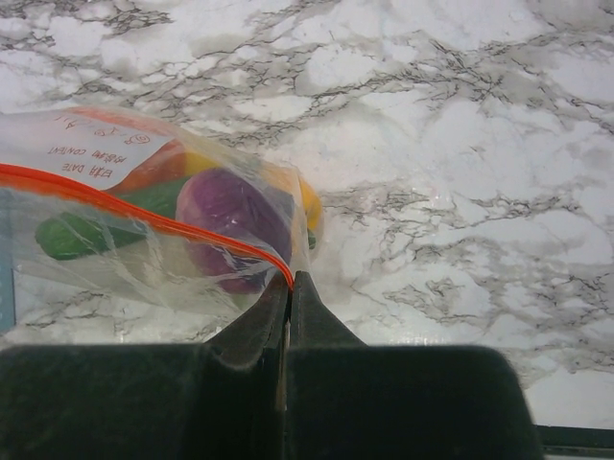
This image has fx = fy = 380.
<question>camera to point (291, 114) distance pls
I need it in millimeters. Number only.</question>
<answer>365</answer>
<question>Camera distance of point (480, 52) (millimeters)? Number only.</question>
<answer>360</answer>
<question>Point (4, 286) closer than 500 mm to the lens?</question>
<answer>yep</answer>
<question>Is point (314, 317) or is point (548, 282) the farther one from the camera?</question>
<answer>point (548, 282)</answer>
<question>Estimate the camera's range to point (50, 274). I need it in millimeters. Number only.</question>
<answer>364</answer>
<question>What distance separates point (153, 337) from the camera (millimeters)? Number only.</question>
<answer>363</answer>
